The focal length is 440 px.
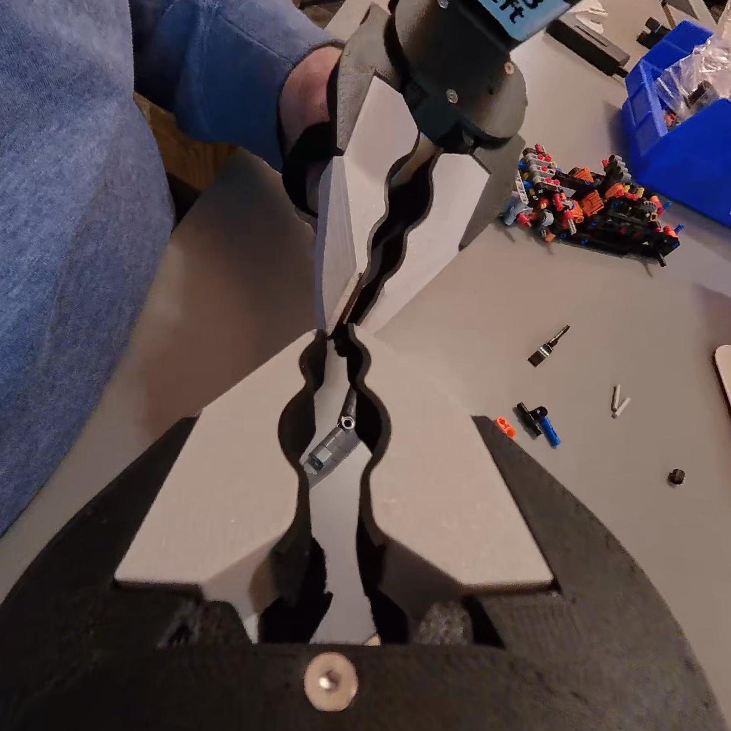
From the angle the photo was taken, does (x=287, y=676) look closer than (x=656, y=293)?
Yes

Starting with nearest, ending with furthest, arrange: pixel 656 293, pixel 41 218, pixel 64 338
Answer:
pixel 41 218
pixel 64 338
pixel 656 293

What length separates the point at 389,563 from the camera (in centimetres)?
7.0

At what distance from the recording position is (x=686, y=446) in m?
0.343

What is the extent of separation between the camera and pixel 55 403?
0.180 m

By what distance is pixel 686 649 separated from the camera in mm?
59

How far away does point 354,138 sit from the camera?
0.164m

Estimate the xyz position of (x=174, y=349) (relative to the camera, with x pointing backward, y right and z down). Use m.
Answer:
(-0.240, -0.107, -0.009)

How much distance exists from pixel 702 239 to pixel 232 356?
0.547 meters

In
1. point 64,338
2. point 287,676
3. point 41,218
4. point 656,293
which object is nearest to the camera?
point 287,676

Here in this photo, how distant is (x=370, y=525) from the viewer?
2.82 inches

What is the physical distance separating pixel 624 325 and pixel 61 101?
0.411 m

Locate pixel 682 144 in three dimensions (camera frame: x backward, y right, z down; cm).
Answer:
(-49.8, 32.9, -23.1)

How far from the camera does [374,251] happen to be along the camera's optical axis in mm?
200

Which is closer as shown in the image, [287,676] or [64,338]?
[287,676]

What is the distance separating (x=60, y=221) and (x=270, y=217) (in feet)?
0.548

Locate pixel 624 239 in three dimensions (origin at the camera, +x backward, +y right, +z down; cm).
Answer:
(-44.4, 24.2, -11.8)

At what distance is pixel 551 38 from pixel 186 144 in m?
0.623

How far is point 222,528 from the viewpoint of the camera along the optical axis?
0.069 meters

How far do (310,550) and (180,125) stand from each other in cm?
28.5

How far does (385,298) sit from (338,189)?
42 mm

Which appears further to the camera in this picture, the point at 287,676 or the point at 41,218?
the point at 41,218

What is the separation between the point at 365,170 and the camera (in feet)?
0.541
